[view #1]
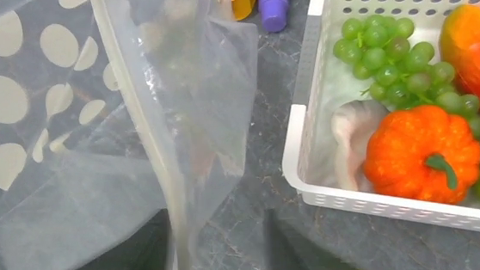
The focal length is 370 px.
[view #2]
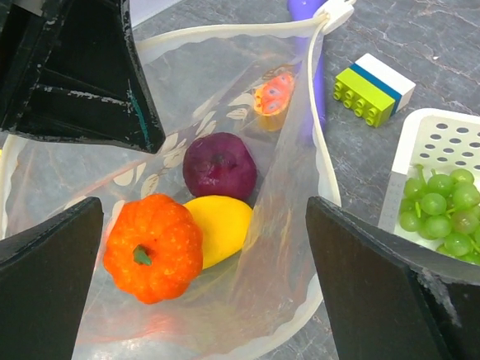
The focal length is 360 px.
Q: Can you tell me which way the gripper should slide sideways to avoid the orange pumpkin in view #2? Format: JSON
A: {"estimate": "right"}
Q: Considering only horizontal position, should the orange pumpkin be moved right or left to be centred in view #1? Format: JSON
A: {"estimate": "left"}
